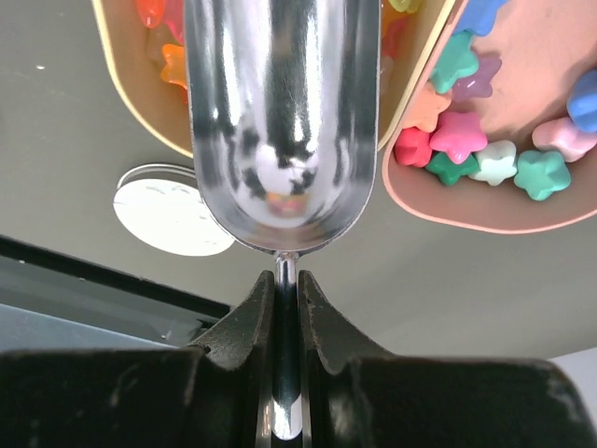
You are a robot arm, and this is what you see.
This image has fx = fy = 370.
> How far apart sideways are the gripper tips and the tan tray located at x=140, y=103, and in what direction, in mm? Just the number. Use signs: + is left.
+56
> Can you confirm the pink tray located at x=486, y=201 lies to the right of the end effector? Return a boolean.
True
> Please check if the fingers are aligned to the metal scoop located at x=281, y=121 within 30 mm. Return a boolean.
False
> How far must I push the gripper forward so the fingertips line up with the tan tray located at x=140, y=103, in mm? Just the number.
45
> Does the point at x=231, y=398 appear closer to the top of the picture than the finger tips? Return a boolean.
False
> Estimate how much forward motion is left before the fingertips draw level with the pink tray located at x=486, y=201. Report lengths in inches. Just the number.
1.7
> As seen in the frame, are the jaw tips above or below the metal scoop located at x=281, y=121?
Below
